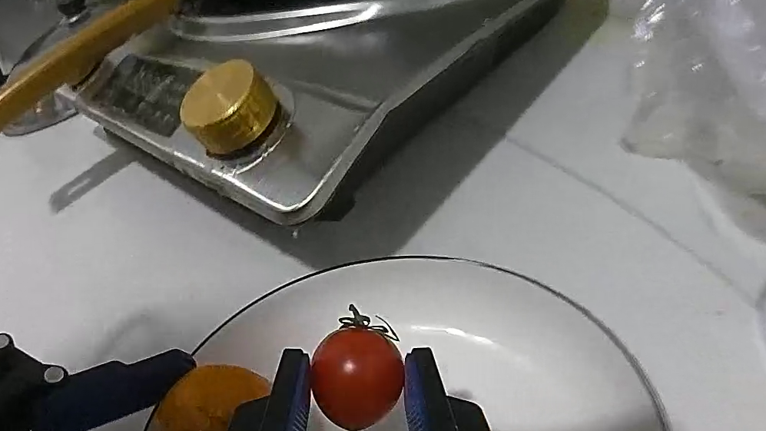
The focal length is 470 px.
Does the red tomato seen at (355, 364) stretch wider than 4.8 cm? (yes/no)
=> no
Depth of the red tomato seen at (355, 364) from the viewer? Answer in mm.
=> 116 mm
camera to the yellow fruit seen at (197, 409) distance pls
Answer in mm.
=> 130 mm
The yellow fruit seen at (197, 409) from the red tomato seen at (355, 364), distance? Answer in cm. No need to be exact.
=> 5 cm
